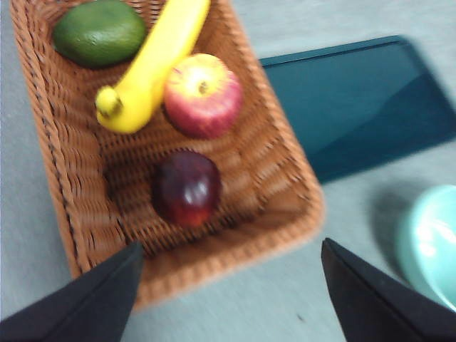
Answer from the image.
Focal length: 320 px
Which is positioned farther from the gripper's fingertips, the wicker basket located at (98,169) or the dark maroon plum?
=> wicker basket
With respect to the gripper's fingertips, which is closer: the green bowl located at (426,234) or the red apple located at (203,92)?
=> red apple
